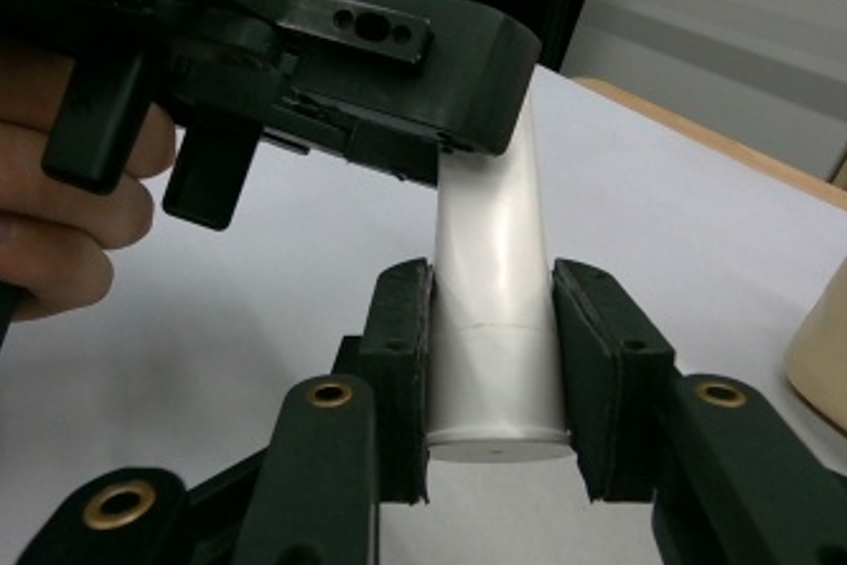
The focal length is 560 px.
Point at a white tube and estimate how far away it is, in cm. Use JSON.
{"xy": [497, 418], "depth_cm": 7.3}
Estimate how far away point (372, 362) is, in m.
0.065
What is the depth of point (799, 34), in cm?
122.6
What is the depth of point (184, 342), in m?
0.215
